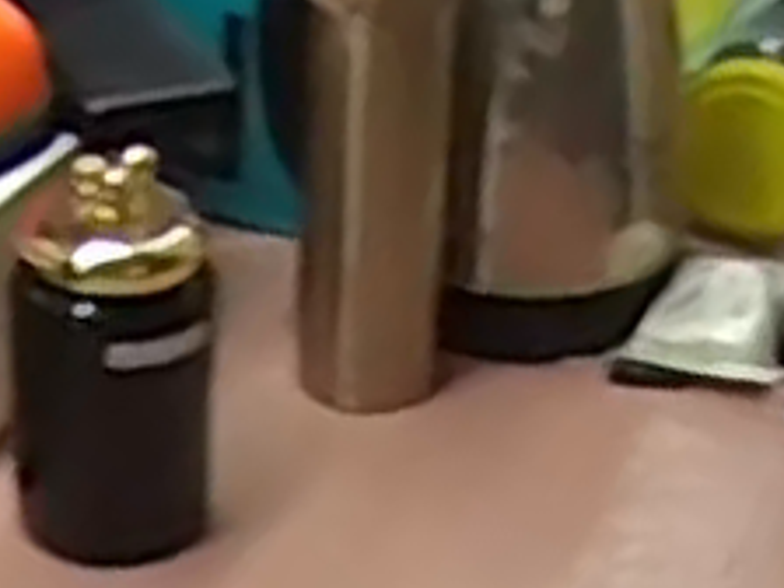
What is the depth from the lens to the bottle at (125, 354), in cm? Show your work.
Edge pixels: (125, 147), (122, 566)
Real size across the line of sight ≈ 16.0 cm
Size in pixels = sqrt((125 - 122)^2 + (566 - 147)^2) = 419 px
Focal length ≈ 2160 px
Distance = focal length * real size / size in pixels = 2160 * 16.0 / 419 = 82.5 cm
